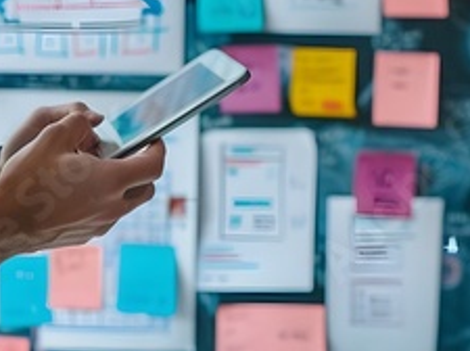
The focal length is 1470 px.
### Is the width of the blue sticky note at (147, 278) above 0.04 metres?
Yep

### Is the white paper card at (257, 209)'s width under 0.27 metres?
Yep

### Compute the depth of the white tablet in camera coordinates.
1.28 metres

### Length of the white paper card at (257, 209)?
0.17 metres

